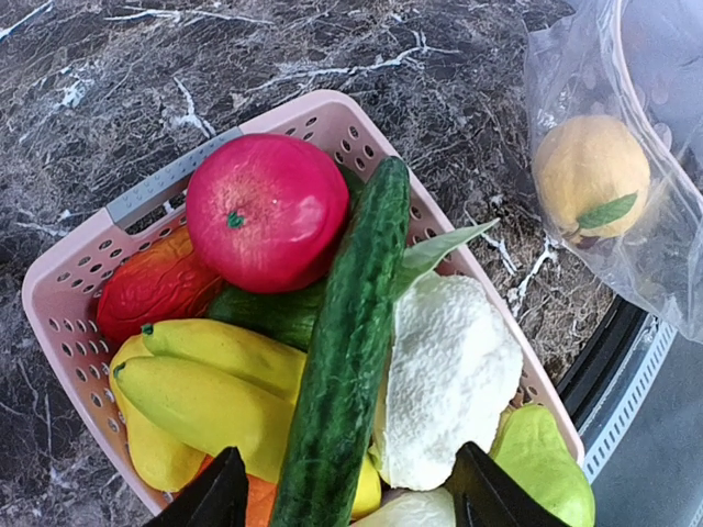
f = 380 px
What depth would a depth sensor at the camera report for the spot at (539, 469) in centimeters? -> 14.7
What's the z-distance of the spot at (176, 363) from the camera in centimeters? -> 13.2
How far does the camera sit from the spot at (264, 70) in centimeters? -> 28.5
